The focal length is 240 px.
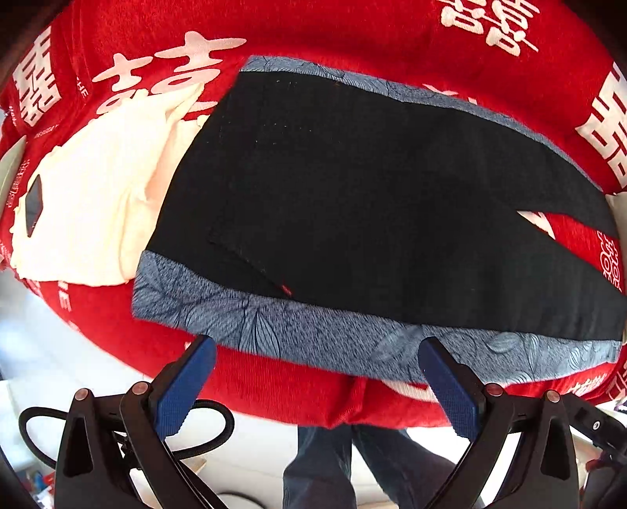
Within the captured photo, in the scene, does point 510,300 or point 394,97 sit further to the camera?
point 394,97

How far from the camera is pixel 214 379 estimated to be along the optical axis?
8.16 inches

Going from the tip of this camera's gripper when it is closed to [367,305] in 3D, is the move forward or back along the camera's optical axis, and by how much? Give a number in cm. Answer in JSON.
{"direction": "forward", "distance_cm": 5.6}

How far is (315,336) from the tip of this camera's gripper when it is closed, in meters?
0.05

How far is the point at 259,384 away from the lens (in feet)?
0.68

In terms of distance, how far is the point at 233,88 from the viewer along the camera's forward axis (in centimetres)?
23.1

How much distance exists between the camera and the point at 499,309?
18.0 centimetres

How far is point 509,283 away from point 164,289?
1.026 feet

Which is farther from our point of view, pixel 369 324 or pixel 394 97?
pixel 394 97

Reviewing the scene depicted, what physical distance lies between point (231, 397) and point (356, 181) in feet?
0.80

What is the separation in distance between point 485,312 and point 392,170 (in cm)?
16.0

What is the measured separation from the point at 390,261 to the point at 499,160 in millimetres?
218

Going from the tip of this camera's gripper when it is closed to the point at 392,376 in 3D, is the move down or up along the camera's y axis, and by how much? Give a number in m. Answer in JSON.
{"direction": "down", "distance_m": 0.058}

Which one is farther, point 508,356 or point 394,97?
point 394,97

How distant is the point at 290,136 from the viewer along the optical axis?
8.34 inches

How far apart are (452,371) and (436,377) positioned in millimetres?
13

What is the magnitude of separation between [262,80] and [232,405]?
38.5 cm

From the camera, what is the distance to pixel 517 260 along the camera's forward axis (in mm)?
181

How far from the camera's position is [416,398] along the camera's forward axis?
0.677 feet

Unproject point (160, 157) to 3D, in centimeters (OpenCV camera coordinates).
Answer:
(-16.8, -11.8, 20.3)

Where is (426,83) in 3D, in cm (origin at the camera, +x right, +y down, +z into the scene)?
(17.5, -29.2, 27.1)

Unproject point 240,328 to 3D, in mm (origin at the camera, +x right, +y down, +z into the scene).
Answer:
(-57, 47, 173)

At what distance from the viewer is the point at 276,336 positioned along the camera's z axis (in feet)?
0.58

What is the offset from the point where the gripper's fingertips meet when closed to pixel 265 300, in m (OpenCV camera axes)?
(-0.038, -0.009, 0.050)

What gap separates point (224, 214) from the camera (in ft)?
0.62
